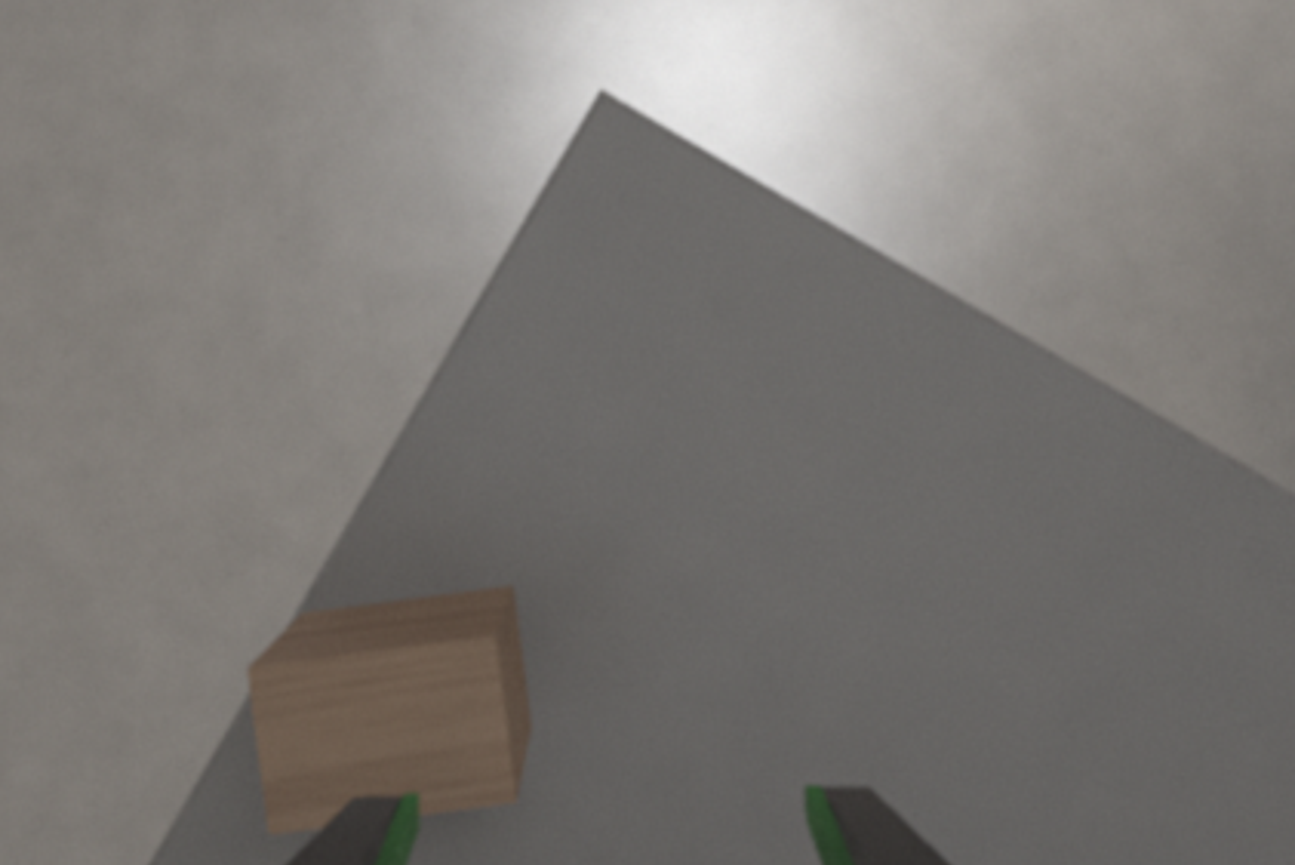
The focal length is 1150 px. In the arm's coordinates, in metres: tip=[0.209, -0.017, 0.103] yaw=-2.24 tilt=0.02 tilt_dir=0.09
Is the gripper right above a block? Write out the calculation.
Block: pixel (392, 706)
Going straight down, the gripper lands at: (617, 570)
Error right in the picture ≈ -0.052 m
Error up in the picture ≈ -0.020 m
Picture right, in the arm's axes = (cos(yaw), sin(yaw)) = (cos(-2.24), sin(-2.24)) = (-0.620, -0.784)
Picture up, in the arm's axes = (-sin(yaw), cos(yaw)) = (0.784, -0.620)
Move = error right * picture right + error up * picture up = -0.052 * (-0.620, -0.784) + (-0.020) * (0.784, -0.620) = (0.017, 0.053) m
Goal = tip + move = (0.209, -0.017) + (0.017, 0.053) = (0.226, 0.036) m
Length of the move = sqrt(0.017^2 + 0.053^2) = 0.056 m
Lined up (within 0.02 m)? 0.056 >= 0.02, so no
